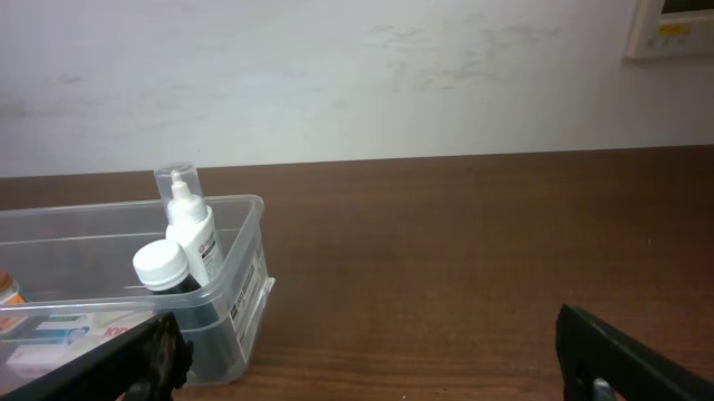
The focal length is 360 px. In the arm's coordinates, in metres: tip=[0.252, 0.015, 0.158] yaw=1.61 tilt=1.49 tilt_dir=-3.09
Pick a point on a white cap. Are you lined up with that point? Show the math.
White cap: at (160, 257)
Spot straight below the gripper: below the image
Gap right in the image ≈ -0.133 m
Gap up in the image ≈ 0.117 m
Image right, in the arm's axes = (cos(yaw), sin(yaw)) = (cos(1.61), sin(1.61)) = (-0.039, 0.999)
Image up, in the arm's axes = (-sin(yaw), cos(yaw)) = (-0.999, -0.039)
Move = gap right * image right + gap up * image up = -0.133 * (-0.039, 0.999) + 0.117 * (-0.999, -0.039) = (-0.112, -0.137) m
Goal = tip + move = (0.252, 0.015) + (-0.112, -0.137) = (0.140, -0.122) m
Distance to move = sqrt((-0.112)^2 + (-0.137)^2) = 0.177 m
Lined up (within 0.02 m)? 0.177 >= 0.02, so no
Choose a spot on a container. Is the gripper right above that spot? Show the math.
Container: at (70, 246)
Spot straight below the gripper: below the image
Gap right in the image ≈ -0.290 m
Gap up in the image ≈ 0.216 m
Image right, in the arm's axes = (cos(yaw), sin(yaw)) = (cos(1.61), sin(1.61)) = (-0.039, 0.999)
Image up, in the arm's axes = (-sin(yaw), cos(yaw)) = (-0.999, -0.039)
Move = gap right * image right + gap up * image up = -0.290 * (-0.039, 0.999) + 0.216 * (-0.999, -0.039) = (-0.204, -0.298) m
Goal = tip + move = (0.252, 0.015) + (-0.204, -0.298) = (0.048, -0.283) m
Distance to move = sqrt((-0.204)^2 + (-0.298)^2) = 0.361 m
Lined up (within 0.02 m)? 0.361 >= 0.02, so no
